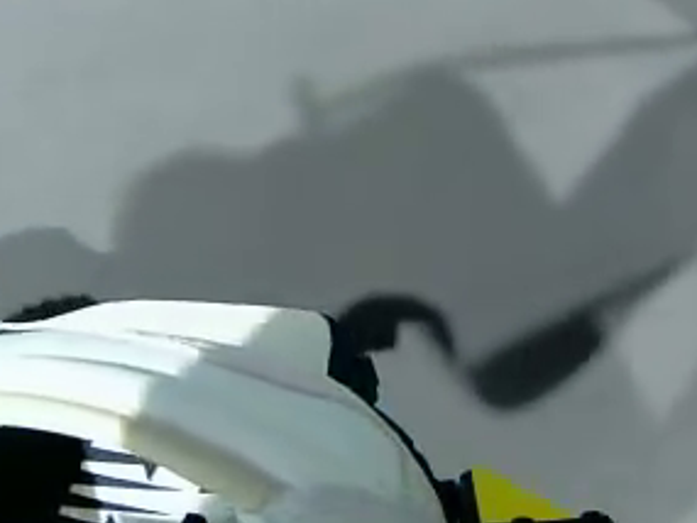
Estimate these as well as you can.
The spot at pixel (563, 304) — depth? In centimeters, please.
Roughly 28 centimeters
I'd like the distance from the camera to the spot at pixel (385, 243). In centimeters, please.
Roughly 28 centimeters
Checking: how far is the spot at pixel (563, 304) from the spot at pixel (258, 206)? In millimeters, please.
Roughly 182 millimeters
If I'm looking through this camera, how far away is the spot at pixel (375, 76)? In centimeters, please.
Roughly 28 centimeters
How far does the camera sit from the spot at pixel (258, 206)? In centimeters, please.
Roughly 28 centimeters
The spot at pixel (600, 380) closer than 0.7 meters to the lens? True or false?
True
